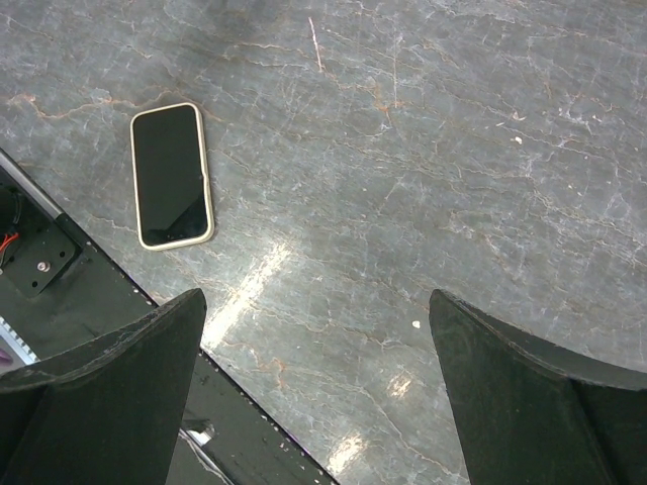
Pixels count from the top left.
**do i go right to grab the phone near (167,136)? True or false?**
False

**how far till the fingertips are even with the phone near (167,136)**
269 mm

